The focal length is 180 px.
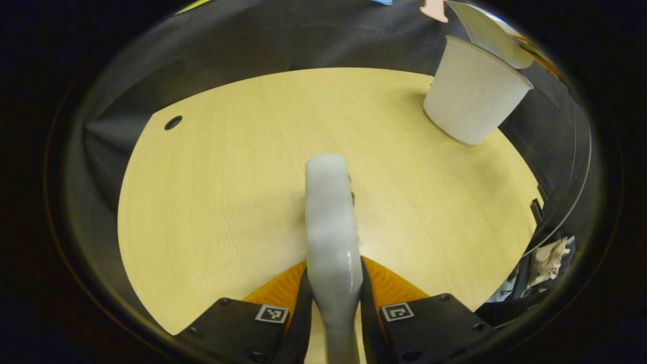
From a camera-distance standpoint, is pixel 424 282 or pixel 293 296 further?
pixel 424 282

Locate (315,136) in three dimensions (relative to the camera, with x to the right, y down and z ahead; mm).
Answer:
(-15, -94, 316)

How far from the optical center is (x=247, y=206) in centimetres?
24.0

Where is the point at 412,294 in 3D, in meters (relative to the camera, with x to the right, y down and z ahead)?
(0.053, 0.079, 0.077)

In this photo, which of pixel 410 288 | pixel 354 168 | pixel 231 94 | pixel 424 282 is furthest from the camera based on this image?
pixel 231 94

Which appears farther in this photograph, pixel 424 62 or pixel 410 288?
pixel 424 62

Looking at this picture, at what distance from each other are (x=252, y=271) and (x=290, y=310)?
15.0cm

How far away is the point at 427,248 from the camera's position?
0.688 ft

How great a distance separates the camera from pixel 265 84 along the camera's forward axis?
1.376 ft

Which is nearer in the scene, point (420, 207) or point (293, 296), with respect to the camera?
point (293, 296)

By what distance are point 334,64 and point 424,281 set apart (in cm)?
69.4

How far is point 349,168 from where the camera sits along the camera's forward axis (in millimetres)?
281

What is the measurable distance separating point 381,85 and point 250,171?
46.7 centimetres

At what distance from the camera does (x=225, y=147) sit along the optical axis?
0.968ft

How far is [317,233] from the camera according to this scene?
120 mm

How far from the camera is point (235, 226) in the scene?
22.3 centimetres

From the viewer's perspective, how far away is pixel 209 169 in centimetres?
26.9

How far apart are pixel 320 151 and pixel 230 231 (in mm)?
204

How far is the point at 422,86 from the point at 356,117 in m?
0.403

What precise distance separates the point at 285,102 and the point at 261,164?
0.660 feet

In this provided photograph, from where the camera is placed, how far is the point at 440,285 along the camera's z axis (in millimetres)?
176

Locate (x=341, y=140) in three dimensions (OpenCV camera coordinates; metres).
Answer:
(0.033, -0.087, 0.314)

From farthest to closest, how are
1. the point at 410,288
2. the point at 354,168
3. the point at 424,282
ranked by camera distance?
the point at 354,168 > the point at 424,282 > the point at 410,288
